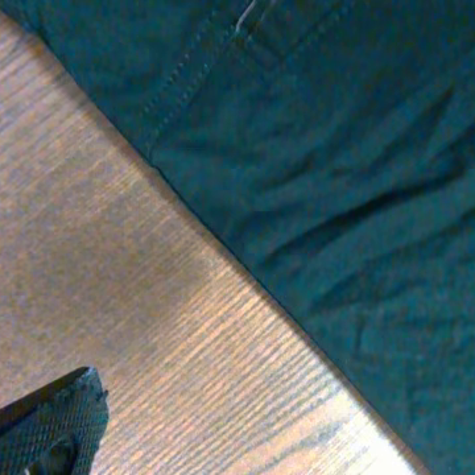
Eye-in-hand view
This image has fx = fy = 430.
The approach-axis offset between the TCP and the large dark navy garment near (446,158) is 5.2 inches.
The TCP must translate sideways to align with the large dark navy garment, by 2.7 inches to the right.
To point right at the large dark navy garment, the image-frame shift for the gripper is up.
